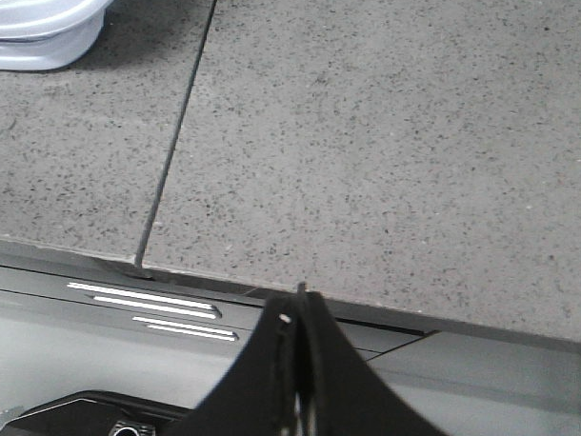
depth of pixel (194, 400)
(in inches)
About 39.3 inches.
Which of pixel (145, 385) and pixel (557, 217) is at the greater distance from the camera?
pixel (145, 385)
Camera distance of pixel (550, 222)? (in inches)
It's about 11.1 inches away.
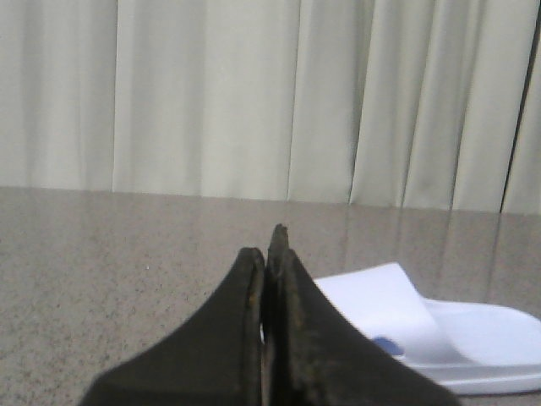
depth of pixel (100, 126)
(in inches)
About 28.8 inches.
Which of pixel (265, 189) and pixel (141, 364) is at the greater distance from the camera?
pixel (265, 189)
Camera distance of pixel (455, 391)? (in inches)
It's about 11.3 inches away.
